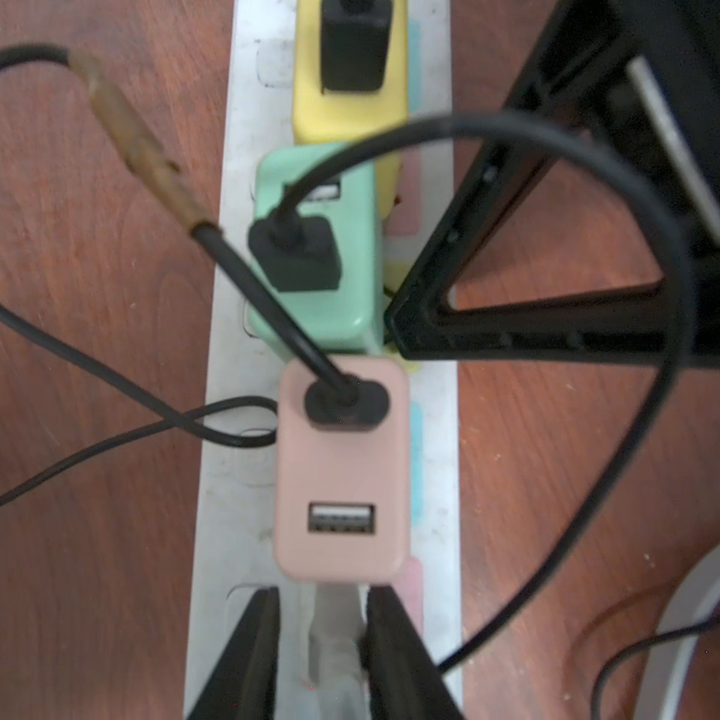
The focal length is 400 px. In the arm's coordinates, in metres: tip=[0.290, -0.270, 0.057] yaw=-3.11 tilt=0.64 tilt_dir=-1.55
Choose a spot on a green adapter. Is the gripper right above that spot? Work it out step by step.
Green adapter: at (351, 306)
Where the gripper would land: (329, 536)
Gap right in the image ≈ 0.005 m
Gap up in the image ≈ 0.057 m
Image right, in the arm's axes = (cos(yaw), sin(yaw)) = (cos(-3.11), sin(-3.11)) = (-1.000, -0.032)
Image up, in the arm's axes = (-sin(yaw), cos(yaw)) = (0.032, -1.000)
Move = gap right × image right + gap up × image up = 0.005 × (-1.000, -0.032) + 0.057 × (0.032, -1.000) = (-0.003, -0.057) m
Goal = tip + move = (0.290, -0.270) + (-0.003, -0.057) = (0.287, -0.327) m
Length of the move = √((-0.003)² + (-0.057)²) = 0.057 m
Lined up (within 0.02 m)? 0.057 ≥ 0.02, so no
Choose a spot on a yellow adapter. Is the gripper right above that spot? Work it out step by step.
Yellow adapter: at (333, 115)
Where the gripper would land: (329, 536)
Gap right in the image ≈ 0.002 m
Gap up in the image ≈ 0.098 m
Image right, in the arm's axes = (cos(yaw), sin(yaw)) = (cos(-3.11), sin(-3.11)) = (-1.000, -0.032)
Image up, in the arm's axes = (-sin(yaw), cos(yaw)) = (0.032, -1.000)
Move = gap right × image right + gap up × image up = 0.002 × (-1.000, -0.032) + 0.098 × (0.032, -1.000) = (0.001, -0.098) m
Goal = tip + move = (0.290, -0.270) + (0.001, -0.098) = (0.291, -0.368) m
Length of the move = √(0.001² + (-0.098)²) = 0.098 m
Lined up (within 0.02 m)? 0.098 ≥ 0.02, so no
